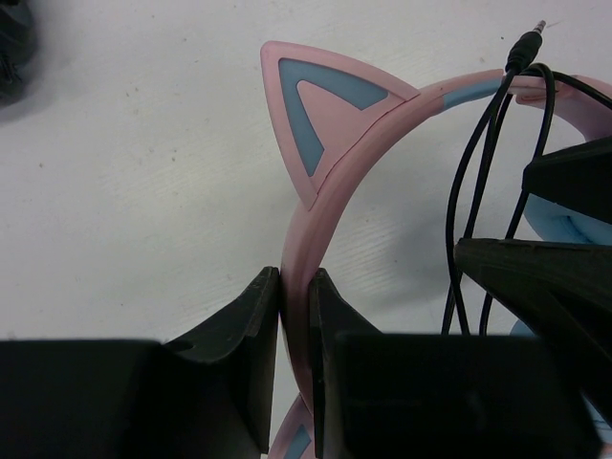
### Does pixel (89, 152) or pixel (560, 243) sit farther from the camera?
The farther one is pixel (89, 152).

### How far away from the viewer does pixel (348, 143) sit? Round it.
I'd estimate 0.12 m.

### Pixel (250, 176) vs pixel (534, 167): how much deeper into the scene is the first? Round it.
0.18 m behind.

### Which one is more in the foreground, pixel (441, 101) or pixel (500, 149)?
Pretty sure it's pixel (441, 101).

